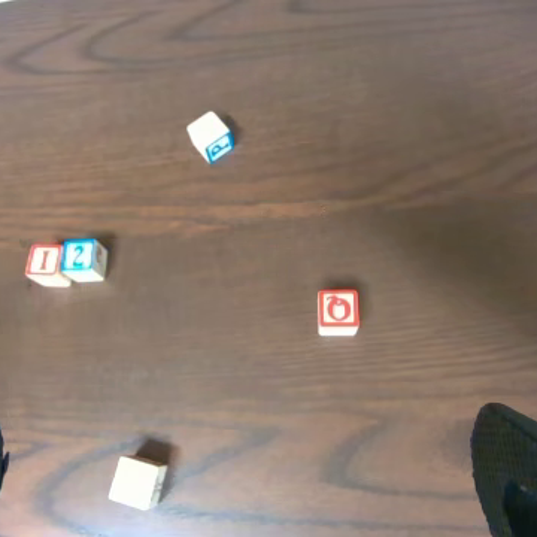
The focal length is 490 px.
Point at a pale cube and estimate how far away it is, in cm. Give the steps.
Location: (212, 139)
Opposite edges: (198, 118), (224, 155)
Span in the image = √((224 - 198)² + (155 - 118)²) = 45 px
Actual span ≈ 4.1 cm
Distance = focal length · actual span / span in the image = 490 · 4.1 / 45 = 44.6 cm
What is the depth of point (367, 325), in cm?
39.7
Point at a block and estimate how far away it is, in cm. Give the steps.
Location: (139, 475)
Opposite edges: (131, 505), (144, 459)
Span in the image = √((144 - 131)² + (505 - 459)²) = 48 px
Actual span ≈ 3.3 cm
Distance = focal length · actual span / span in the image = 490 · 3.3 / 48 = 33.7 cm
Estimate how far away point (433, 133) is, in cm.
44.6
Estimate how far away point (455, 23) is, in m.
0.48
